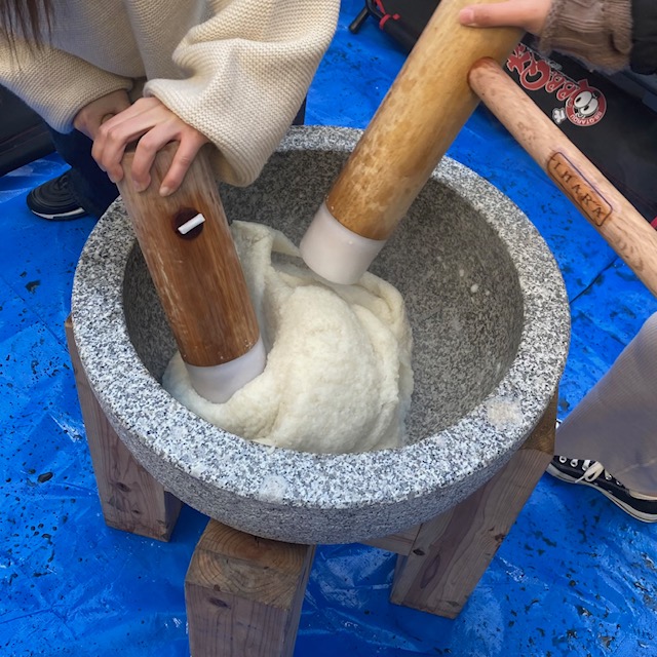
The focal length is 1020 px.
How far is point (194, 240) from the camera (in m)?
1.016
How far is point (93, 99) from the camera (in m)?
1.114
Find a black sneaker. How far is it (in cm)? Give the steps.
Location: (54, 200)
Endpoints: (28, 194), (85, 210)
Apparent size = sqrt((85 - 28)^2 + (210 - 194)^2) = 59 px
Actual size ≈ 10.4 cm
Depth = focal length * actual size / apparent size = 1020 * 10.4 / 59 = 179.8 cm
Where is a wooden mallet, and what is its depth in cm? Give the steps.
Location: (196, 275)
Endpoints: (157, 154), (235, 390)
Apparent size = sqrt((235 - 157)^2 + (390 - 154)^2) = 249 px
Actual size ≈ 25.4 cm
Depth = focal length * actual size / apparent size = 1020 * 25.4 / 249 = 104.0 cm
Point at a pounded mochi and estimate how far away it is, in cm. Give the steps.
Location: (314, 357)
Endpoints: (232, 226), (374, 448)
Apparent size = sqrt((374 - 232)^2 + (448 - 226)^2) = 264 px
Actual size ≈ 28.8 cm
Depth = focal length * actual size / apparent size = 1020 * 28.8 / 264 = 111.3 cm
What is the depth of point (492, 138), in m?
2.074
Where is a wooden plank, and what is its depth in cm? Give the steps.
Location: (470, 532)
Endpoints: (411, 606), (554, 396)
Apparent size = sqrt((554 - 411)^2 + (606 - 396)^2) = 254 px
Actual size ≈ 31.1 cm
Depth = focal length * actual size / apparent size = 1020 * 31.1 / 254 = 124.9 cm
